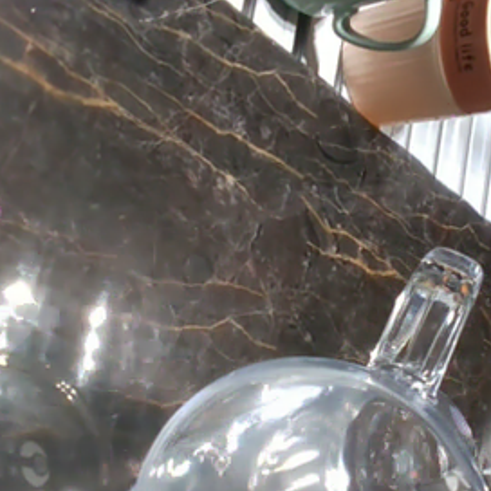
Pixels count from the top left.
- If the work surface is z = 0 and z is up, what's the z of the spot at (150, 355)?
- About 0.000 m
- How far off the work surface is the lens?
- About 0.303 m
